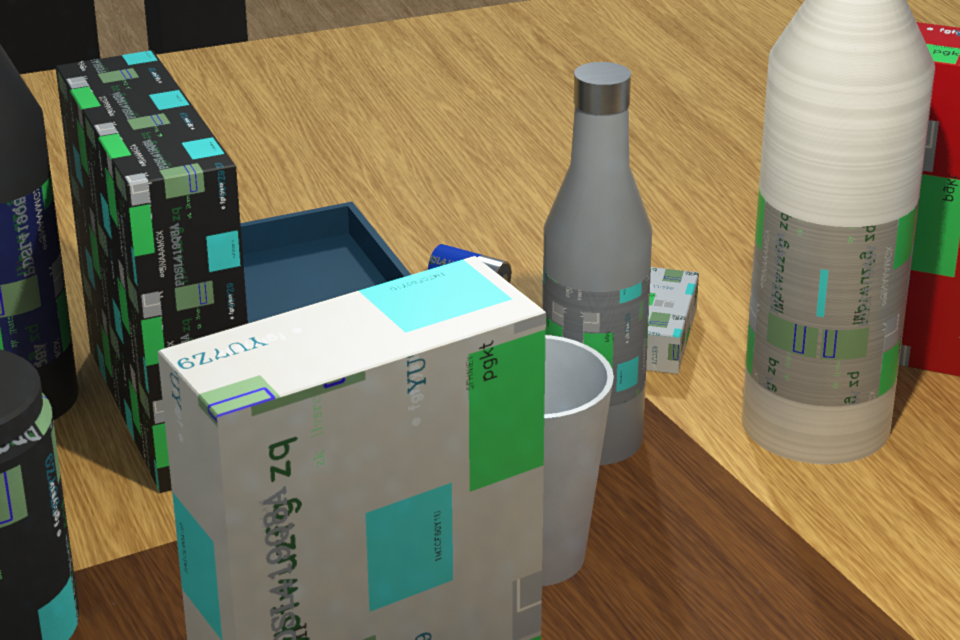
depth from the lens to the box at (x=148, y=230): 103.6 cm
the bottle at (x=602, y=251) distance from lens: 106.6 cm
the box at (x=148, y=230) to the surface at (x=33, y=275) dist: 12.8 cm
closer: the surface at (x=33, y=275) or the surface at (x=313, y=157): the surface at (x=33, y=275)
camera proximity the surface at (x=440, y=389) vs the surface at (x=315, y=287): the surface at (x=440, y=389)
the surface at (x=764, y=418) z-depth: 114.6 cm
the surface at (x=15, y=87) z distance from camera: 109.3 cm
